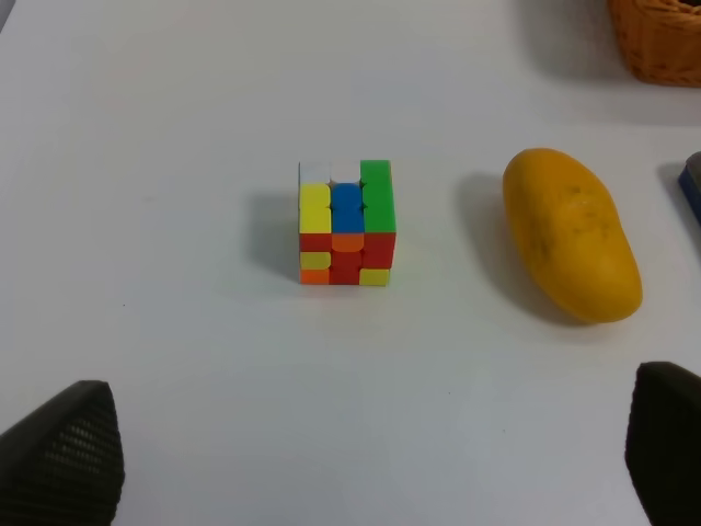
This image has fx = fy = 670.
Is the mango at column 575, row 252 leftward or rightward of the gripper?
right
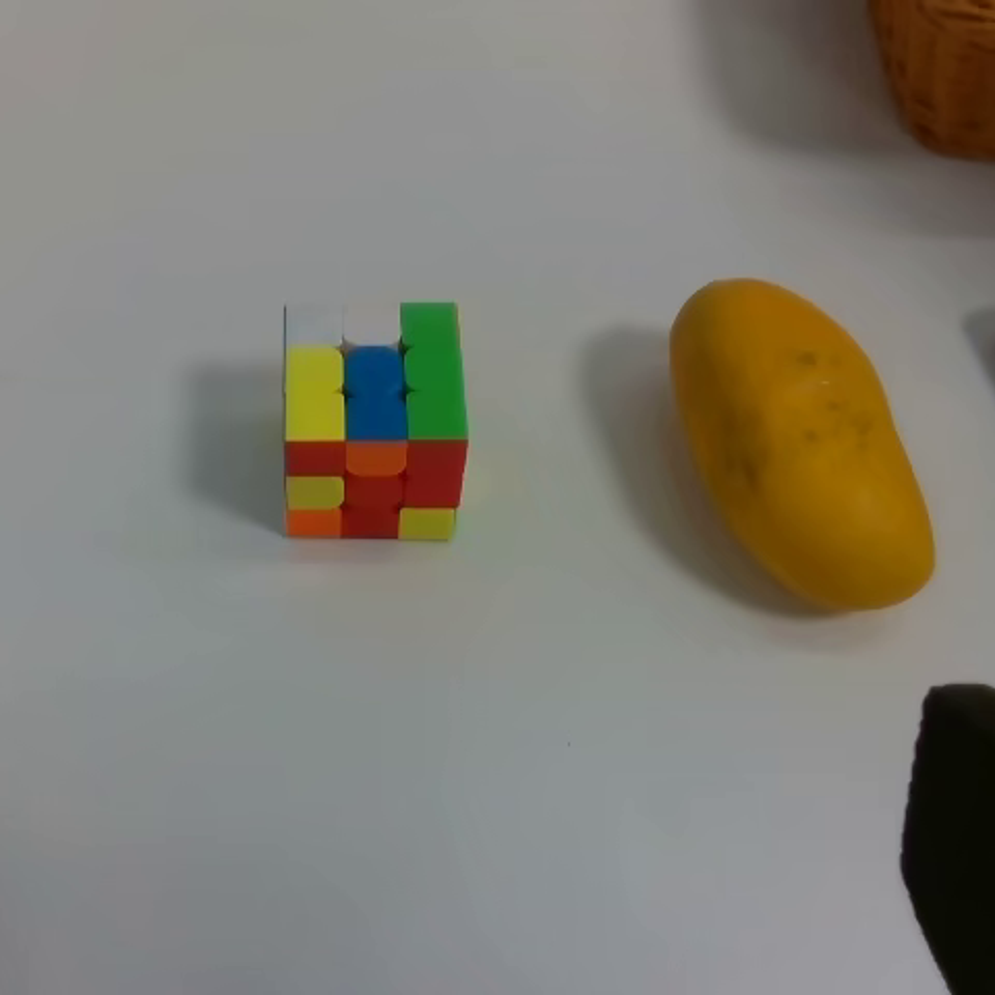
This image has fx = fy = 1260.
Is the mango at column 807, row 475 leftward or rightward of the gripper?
right
